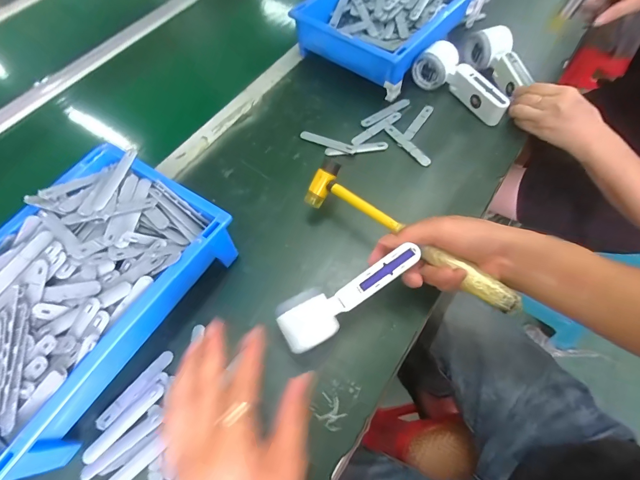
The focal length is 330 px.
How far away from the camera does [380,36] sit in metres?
0.549

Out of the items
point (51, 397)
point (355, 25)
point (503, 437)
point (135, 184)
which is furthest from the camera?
point (355, 25)

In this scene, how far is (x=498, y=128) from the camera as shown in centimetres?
50.5

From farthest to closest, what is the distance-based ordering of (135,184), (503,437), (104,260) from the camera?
(503,437) > (135,184) > (104,260)

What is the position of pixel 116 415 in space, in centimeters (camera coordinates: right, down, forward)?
(-21.7, 18.8, 35.5)

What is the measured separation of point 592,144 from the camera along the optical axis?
17.72 inches

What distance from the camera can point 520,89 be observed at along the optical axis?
49.0 cm

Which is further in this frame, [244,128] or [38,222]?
[244,128]

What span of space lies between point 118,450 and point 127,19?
3.951 ft

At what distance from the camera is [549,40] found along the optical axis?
625mm

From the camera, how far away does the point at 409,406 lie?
2.828ft

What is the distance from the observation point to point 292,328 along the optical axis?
13.61 inches

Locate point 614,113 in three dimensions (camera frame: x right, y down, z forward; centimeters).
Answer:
(50.3, -21.6, 56.9)

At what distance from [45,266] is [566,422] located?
2.078 feet

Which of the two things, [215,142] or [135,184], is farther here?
[215,142]

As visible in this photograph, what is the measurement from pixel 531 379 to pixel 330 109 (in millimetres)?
497

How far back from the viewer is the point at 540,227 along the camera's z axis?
72.4cm

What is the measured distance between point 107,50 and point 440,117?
2.323 feet

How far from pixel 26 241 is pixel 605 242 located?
95.6cm

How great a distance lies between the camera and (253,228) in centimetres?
44.9

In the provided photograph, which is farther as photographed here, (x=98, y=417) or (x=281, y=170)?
(x=281, y=170)

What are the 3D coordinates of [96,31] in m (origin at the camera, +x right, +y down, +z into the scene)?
(-0.700, -0.653, 1.040)

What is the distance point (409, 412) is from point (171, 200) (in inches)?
30.84
